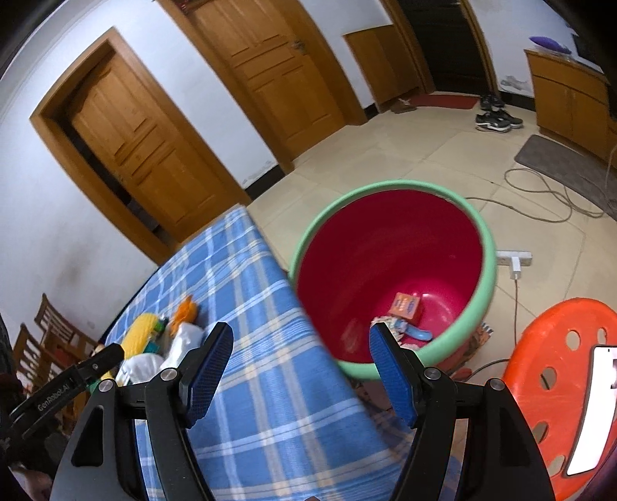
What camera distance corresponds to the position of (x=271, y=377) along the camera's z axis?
193 mm

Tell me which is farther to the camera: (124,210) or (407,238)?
(124,210)

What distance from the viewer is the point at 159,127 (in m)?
1.435

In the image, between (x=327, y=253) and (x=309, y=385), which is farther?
(x=327, y=253)

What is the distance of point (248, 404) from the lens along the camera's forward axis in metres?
0.185

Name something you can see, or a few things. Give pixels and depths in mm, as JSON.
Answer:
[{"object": "small orange carton", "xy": [404, 305], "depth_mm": 397}]

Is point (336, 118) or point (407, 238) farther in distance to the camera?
point (336, 118)

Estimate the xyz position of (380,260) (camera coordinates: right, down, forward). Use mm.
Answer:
(128, -5, 385)

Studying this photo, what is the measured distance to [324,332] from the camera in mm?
339

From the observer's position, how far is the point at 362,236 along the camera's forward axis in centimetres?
35.1

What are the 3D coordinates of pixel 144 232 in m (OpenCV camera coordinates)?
(-1.373, -0.271, 1.722)

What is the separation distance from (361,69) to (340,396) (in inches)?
95.14

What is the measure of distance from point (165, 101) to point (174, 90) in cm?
10.4

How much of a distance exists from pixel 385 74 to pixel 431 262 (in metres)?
2.339

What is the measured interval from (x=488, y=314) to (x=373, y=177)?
0.996 m

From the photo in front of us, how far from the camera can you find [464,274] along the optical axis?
29.1 cm

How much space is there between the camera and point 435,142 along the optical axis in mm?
1214

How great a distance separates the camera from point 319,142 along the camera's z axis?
208.1 cm
